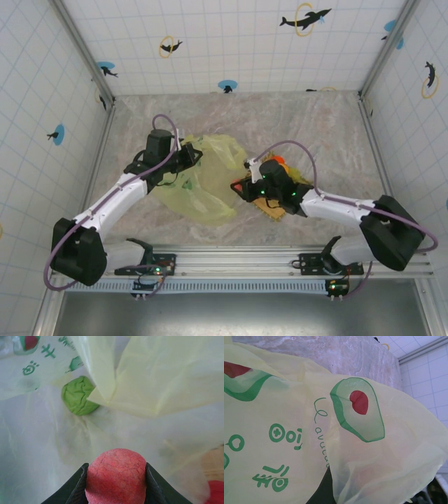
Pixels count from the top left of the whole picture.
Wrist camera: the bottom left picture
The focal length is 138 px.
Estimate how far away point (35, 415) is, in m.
0.403
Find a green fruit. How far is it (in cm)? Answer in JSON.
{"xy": [79, 395], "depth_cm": 24.1}
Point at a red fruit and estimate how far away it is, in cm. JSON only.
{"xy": [116, 475], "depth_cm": 7.6}
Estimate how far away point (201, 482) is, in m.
0.148
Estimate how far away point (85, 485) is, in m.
0.081
